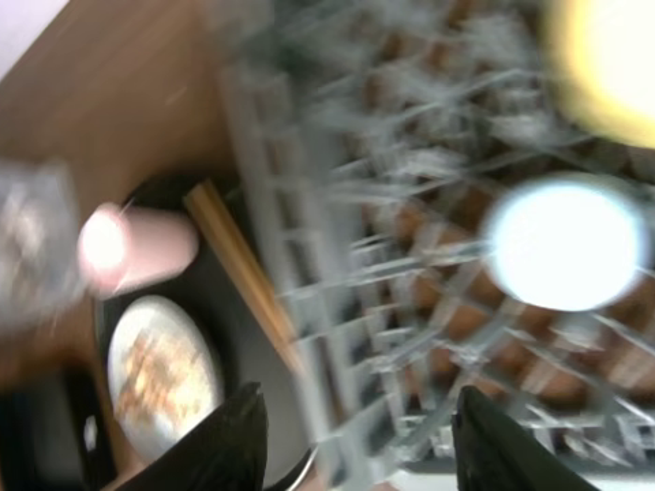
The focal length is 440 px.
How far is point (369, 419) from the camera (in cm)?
32.1
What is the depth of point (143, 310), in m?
0.526
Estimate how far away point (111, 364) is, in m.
0.564
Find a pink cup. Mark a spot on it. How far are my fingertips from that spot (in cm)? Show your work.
Where the fingertips would meet: at (356, 406), depth ≈ 9.5 cm
Pink cup: at (138, 240), depth ≈ 43.0 cm
Forward = object depth - fingertip depth = 43.0 - 9.5 = 33.5 cm
Right of the fingertips ≈ -21.3 cm
Down from the fingertips ≈ -3.8 cm
Straight-line distance = sqrt(forward^2 + right^2 + down^2) = sqrt(33.5^2 + (-21.3)^2 + (-3.8)^2) = 39.9 cm
